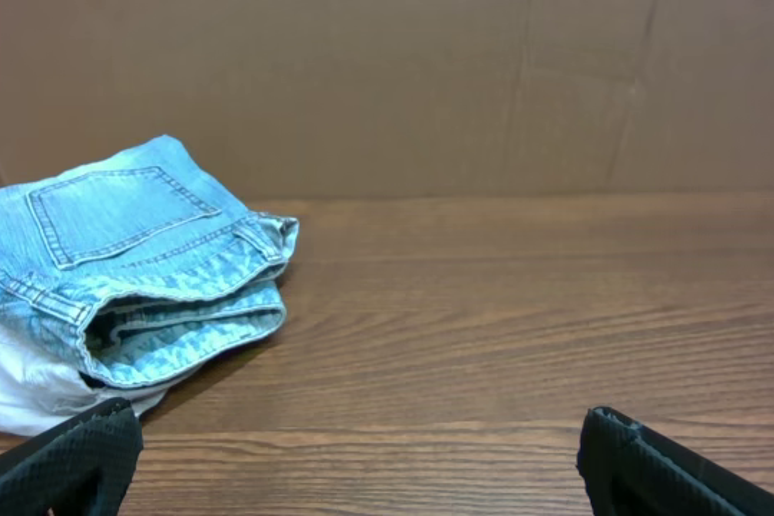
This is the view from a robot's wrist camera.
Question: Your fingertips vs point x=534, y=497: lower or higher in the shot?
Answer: higher

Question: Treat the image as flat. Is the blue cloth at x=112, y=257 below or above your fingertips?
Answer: above

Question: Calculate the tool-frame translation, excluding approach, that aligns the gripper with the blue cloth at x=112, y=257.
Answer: left 7.4 inches, then down 3.2 inches

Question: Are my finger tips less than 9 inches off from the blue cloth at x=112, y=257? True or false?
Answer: false

